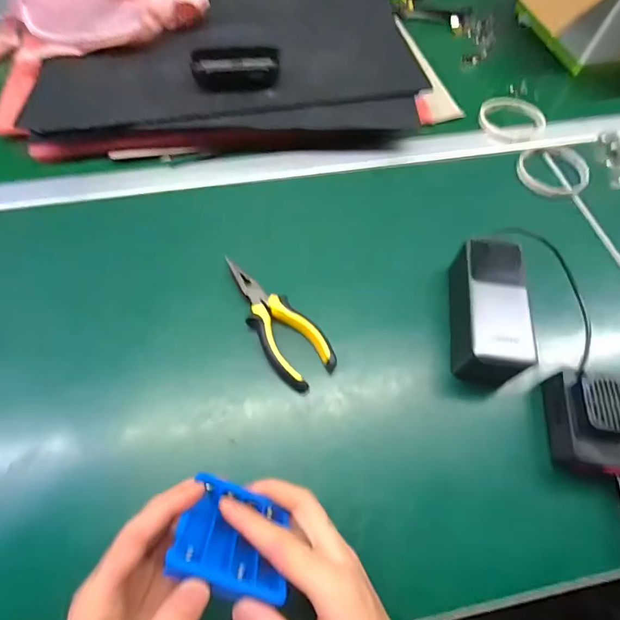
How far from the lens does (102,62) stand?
0.471 meters

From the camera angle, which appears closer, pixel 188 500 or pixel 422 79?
pixel 188 500

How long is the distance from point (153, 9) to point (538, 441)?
2.070ft

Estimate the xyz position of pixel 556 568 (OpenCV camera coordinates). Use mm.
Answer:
(185, 193, 278)

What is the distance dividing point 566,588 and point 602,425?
122 millimetres

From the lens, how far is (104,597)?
20.1 cm

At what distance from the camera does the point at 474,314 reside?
32.1cm

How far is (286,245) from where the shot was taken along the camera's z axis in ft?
1.631

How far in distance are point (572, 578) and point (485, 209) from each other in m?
0.365

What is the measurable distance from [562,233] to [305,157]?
12.55 inches

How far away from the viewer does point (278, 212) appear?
1.592ft

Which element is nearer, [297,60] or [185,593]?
[185,593]

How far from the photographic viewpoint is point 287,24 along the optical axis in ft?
1.805

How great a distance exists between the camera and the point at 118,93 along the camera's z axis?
43.2 centimetres

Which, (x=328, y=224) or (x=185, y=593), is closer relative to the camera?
(x=185, y=593)

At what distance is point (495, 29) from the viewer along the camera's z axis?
0.614 meters

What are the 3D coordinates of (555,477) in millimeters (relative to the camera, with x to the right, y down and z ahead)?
(201, 137, 304)

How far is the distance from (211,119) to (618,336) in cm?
50.8

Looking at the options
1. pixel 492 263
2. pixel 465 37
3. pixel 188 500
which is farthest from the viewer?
pixel 465 37

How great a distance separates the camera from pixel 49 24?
516 mm

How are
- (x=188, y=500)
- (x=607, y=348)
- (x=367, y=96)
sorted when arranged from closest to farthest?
(x=188, y=500) < (x=607, y=348) < (x=367, y=96)

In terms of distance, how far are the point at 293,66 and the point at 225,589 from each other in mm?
547

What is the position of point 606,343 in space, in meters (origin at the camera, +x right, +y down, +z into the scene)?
(0.311, 0.036, 0.388)
